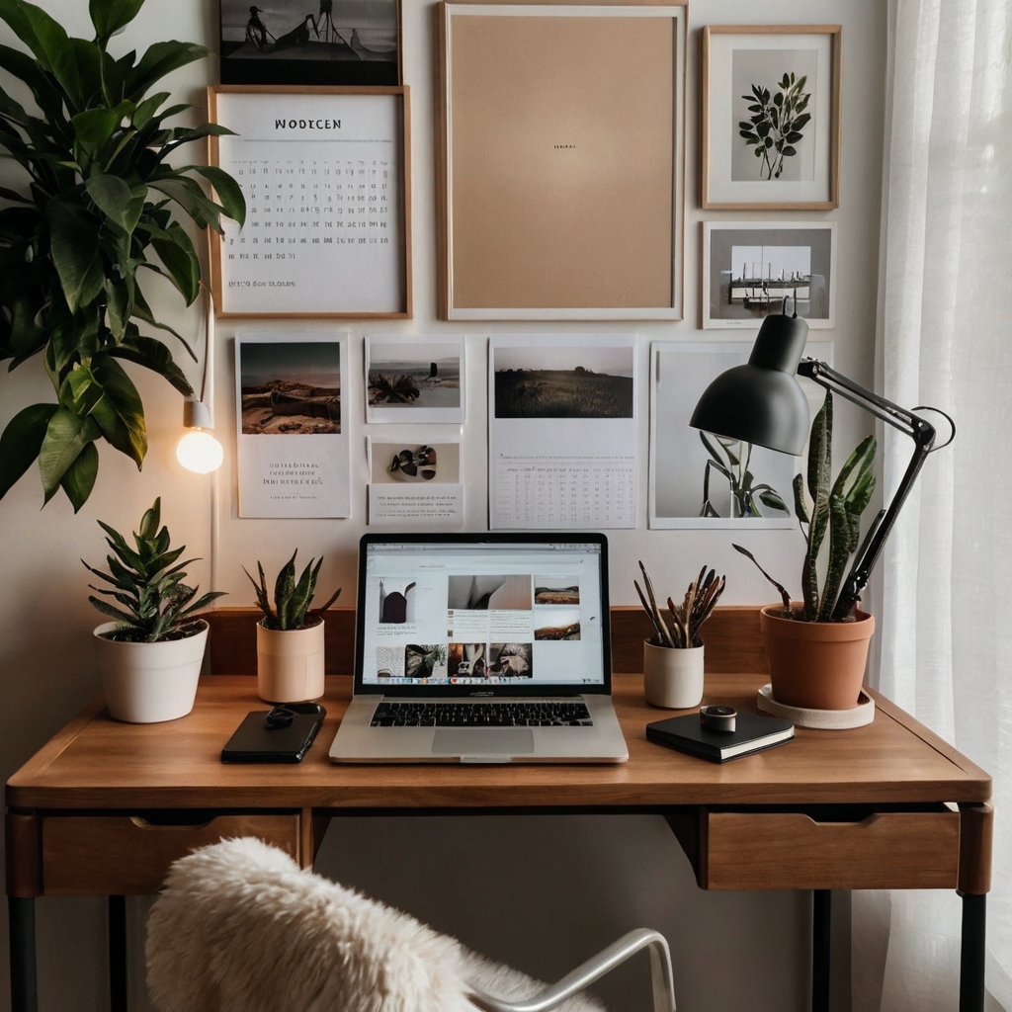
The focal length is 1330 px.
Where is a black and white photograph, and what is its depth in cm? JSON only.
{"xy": [707, 457], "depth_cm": 193.5}
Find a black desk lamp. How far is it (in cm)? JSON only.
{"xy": [787, 417], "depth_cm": 159.1}
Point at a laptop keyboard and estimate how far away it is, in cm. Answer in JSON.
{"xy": [482, 714], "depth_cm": 170.9}
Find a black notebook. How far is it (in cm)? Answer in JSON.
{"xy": [720, 740], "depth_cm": 160.0}
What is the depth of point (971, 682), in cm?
163.4
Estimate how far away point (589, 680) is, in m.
1.791
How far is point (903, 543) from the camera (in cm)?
181.8
